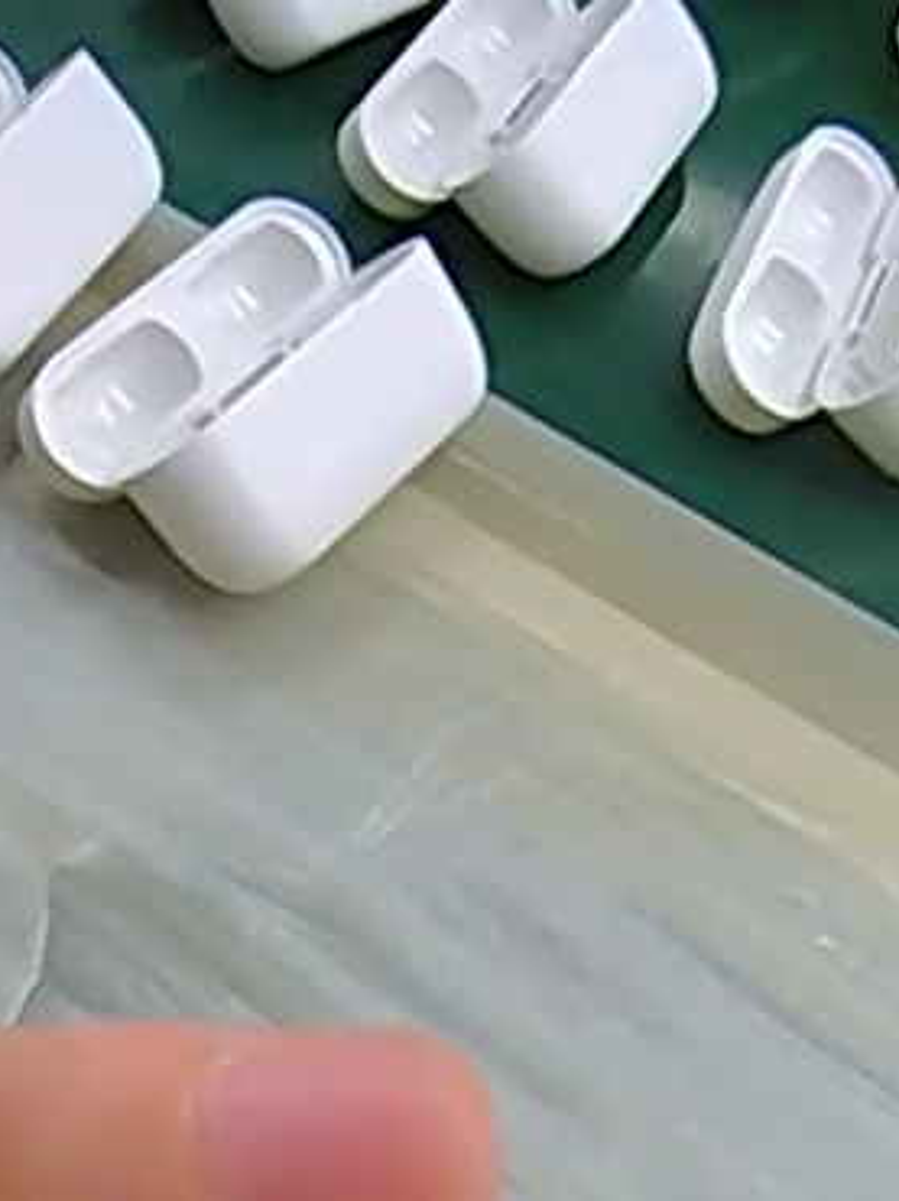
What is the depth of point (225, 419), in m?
0.306
